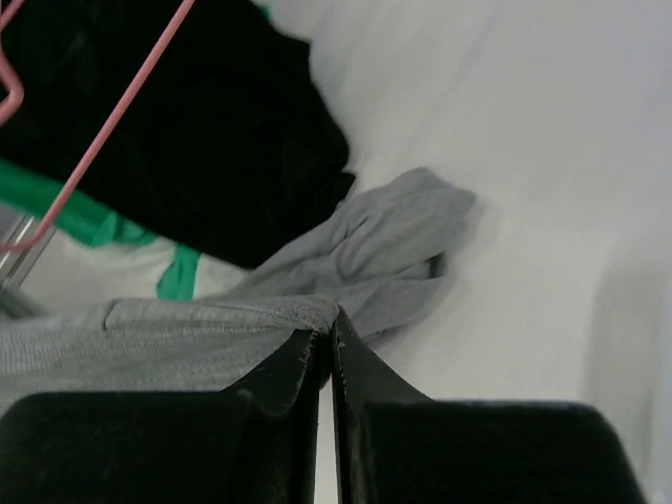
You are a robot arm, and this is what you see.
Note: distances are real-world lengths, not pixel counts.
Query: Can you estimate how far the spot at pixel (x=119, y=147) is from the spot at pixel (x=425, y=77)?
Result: approximately 15 inches
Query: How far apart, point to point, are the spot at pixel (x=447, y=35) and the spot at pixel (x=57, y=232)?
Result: approximately 25 inches
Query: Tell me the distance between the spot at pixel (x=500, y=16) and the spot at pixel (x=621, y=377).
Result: approximately 18 inches
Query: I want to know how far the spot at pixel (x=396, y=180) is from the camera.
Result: approximately 18 inches
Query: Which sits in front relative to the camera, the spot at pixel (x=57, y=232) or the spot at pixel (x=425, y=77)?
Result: the spot at pixel (x=425, y=77)
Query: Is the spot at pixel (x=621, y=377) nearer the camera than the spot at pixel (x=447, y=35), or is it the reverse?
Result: the spot at pixel (x=621, y=377)
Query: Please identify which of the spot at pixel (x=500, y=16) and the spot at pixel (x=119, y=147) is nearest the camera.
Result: the spot at pixel (x=119, y=147)
